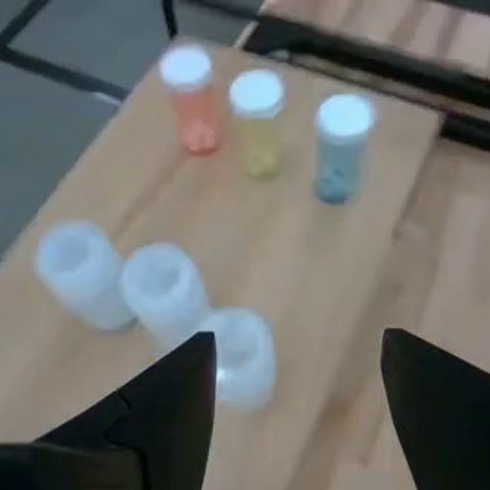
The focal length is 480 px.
vertical aim offset for the small yellowish-capped bottle, gripper frame	6.0 cm up
